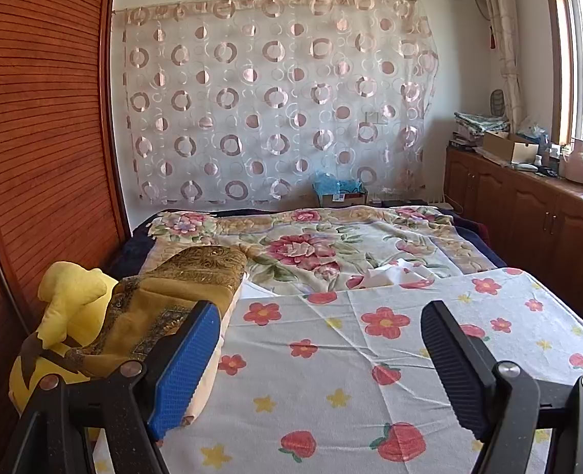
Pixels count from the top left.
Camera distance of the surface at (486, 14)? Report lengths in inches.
62 inches.
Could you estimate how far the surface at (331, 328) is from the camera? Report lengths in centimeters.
40 centimeters.
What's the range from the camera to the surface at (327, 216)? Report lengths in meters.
1.47 meters.
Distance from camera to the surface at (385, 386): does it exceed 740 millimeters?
No.
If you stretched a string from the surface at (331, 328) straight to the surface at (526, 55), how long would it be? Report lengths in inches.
87 inches.
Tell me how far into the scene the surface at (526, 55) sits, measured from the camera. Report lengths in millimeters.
1395 millimeters.
